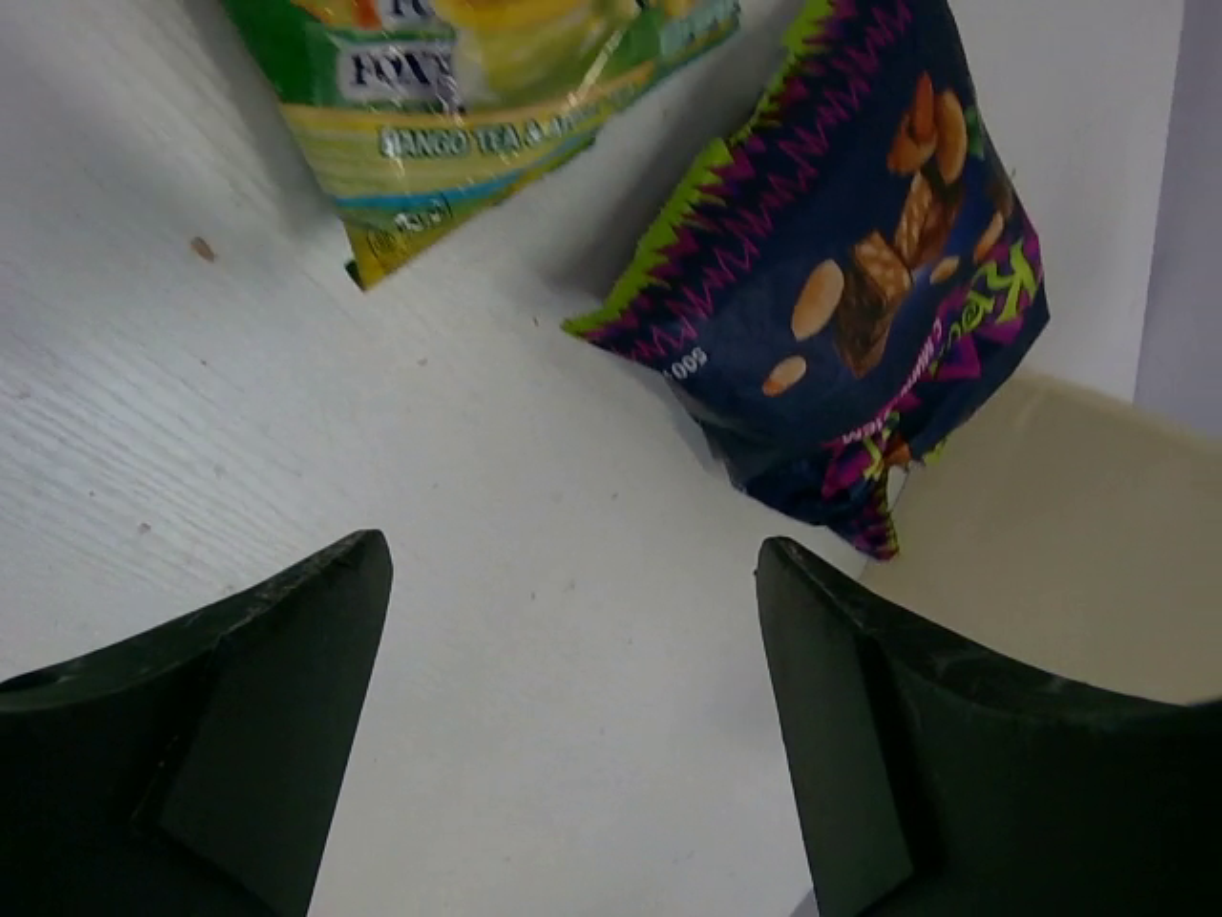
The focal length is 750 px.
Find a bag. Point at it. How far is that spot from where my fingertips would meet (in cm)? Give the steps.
Where the fingertips would meet: pixel (569, 550), depth ≈ 14.9 cm
Bag: pixel (833, 287), depth ≈ 25.6 cm
Ahead = object depth − fingertip depth = 25.6 − 14.9 = 10.7 cm
Right of the fingertips ≈ 8.6 cm
Down from the fingertips ≈ -7.8 cm
Total distance = √(ahead² + right² + down²) = √(10.7² + 8.6² + (-7.8)²) = 15.8 cm
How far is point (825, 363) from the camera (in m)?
0.268
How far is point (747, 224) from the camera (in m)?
0.238
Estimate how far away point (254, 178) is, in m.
0.188
